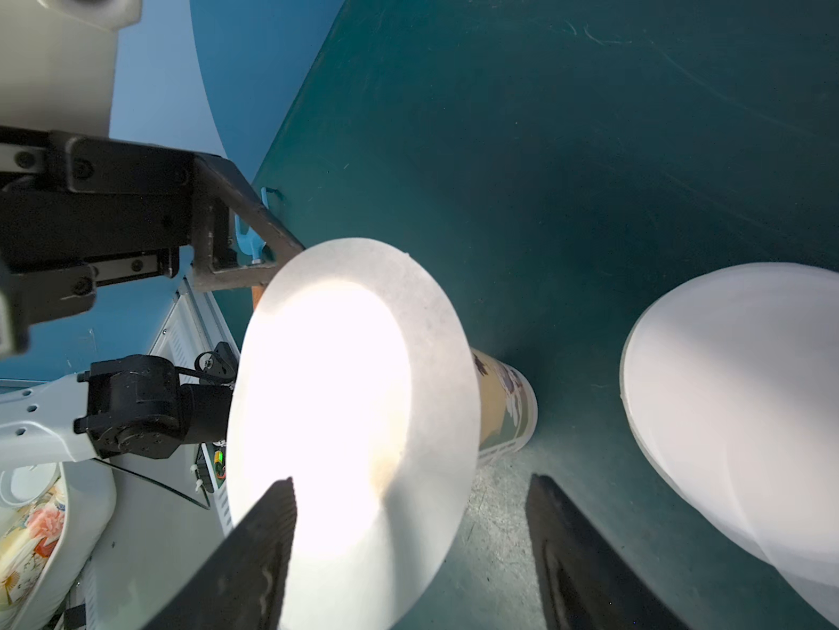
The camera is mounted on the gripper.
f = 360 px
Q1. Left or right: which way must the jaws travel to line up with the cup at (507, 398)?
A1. I'm going with right.

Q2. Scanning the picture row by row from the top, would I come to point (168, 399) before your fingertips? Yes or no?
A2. Yes.

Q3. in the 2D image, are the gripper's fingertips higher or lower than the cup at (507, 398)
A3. In the 2D image, the gripper's fingertips appear lower than the cup at (507, 398).

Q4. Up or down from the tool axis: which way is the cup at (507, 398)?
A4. The gripper should go down.

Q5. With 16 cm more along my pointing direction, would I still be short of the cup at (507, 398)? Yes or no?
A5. no

